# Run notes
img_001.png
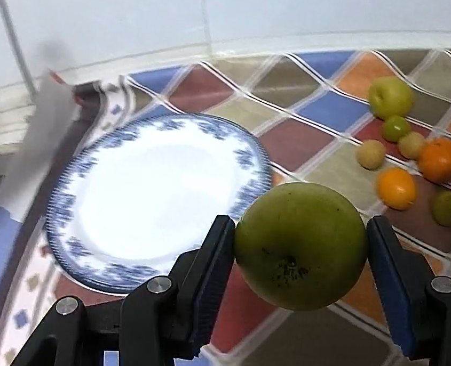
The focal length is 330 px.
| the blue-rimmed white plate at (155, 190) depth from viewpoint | 302 mm |
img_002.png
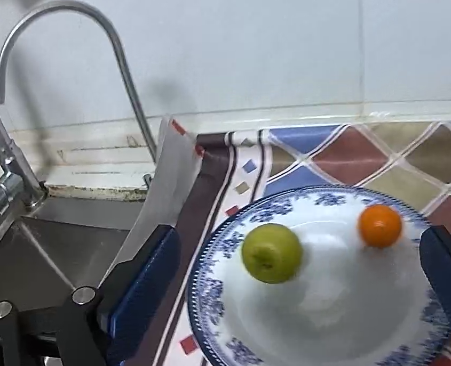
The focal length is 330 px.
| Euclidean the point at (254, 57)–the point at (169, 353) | 305 mm |
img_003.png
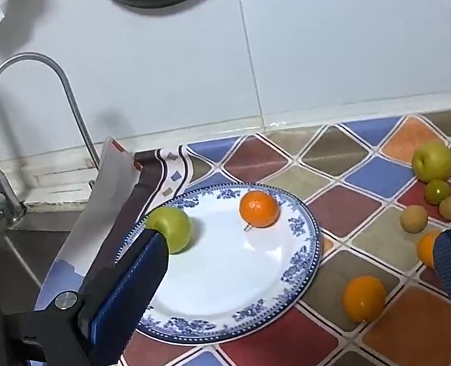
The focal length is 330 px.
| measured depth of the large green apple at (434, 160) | 299 mm |
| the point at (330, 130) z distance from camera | 408 mm |
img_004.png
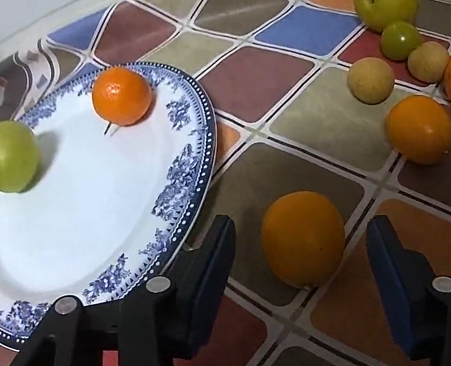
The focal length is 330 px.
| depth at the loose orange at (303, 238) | 110 mm |
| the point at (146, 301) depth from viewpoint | 78 mm |
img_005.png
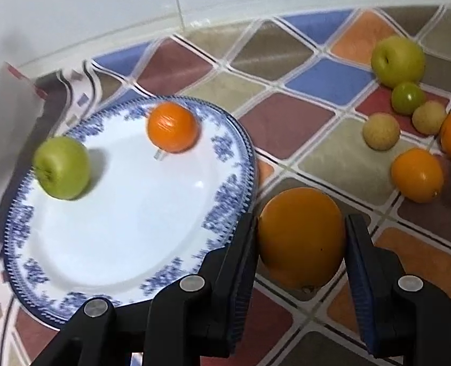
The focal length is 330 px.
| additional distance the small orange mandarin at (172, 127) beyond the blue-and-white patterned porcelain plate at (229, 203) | 34 mm |
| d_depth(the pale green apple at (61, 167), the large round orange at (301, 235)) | 129 mm |
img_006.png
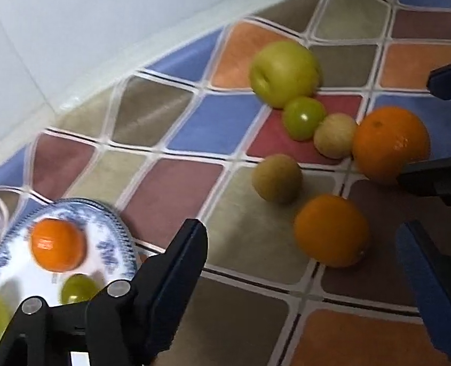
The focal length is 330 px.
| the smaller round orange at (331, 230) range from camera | 132 mm |
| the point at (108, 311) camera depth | 76 mm |
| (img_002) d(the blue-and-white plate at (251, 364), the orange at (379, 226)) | 148 mm |
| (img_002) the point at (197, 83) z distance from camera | 381 mm |
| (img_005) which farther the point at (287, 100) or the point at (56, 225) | The point at (287, 100) |
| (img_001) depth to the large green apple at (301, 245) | 99 mm |
